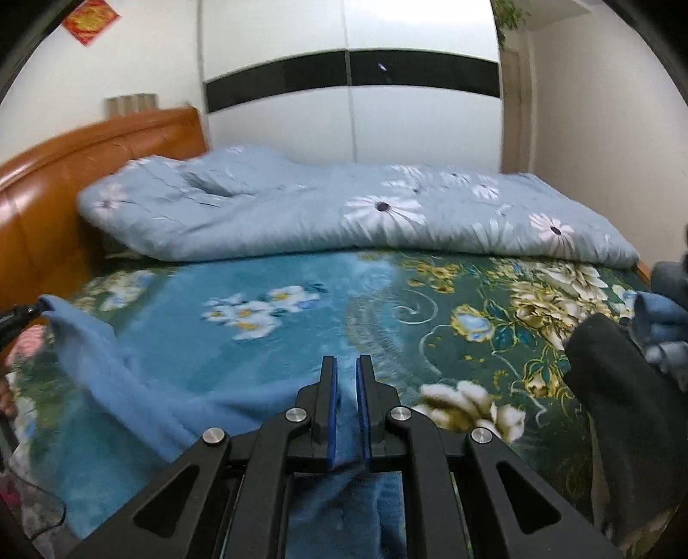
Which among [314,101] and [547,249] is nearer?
[547,249]

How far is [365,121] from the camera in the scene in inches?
54.76

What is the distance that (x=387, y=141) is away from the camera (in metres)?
1.449

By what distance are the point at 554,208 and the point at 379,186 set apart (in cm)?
58.2

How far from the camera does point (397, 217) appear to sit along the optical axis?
0.548 meters

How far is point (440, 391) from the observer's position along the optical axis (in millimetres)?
287

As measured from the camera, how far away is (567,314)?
0.348m

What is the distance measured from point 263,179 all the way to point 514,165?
2984 mm

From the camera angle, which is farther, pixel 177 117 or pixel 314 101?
pixel 314 101

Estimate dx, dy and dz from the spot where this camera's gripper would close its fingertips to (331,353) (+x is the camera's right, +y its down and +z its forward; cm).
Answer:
(-1.7, 4.2, 22.9)

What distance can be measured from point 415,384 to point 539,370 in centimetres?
18.1

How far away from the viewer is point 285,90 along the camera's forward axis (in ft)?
4.233

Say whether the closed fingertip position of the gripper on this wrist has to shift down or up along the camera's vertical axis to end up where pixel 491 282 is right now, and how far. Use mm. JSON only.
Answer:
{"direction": "up", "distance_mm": 64}

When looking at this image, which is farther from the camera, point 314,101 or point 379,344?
point 314,101

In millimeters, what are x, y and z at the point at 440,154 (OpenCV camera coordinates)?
(633, -920, 1444)

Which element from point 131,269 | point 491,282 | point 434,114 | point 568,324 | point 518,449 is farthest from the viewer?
point 434,114

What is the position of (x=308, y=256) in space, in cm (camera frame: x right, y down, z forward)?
(-7.7, -8.9, 58.4)

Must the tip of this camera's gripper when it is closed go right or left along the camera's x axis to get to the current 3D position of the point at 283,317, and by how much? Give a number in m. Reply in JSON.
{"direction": "left", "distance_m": 0.099}

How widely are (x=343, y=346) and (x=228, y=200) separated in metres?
0.702

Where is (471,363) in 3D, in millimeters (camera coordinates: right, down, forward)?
(170, 88, 312)

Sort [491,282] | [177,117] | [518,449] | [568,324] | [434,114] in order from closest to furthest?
[518,449]
[568,324]
[491,282]
[177,117]
[434,114]

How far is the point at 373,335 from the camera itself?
37.7 centimetres

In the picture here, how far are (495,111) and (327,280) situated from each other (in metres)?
1.693

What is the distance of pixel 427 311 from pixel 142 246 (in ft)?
2.551

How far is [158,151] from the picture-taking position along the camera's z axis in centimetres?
94.0

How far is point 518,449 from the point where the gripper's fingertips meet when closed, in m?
0.240

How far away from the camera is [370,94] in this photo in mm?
1276
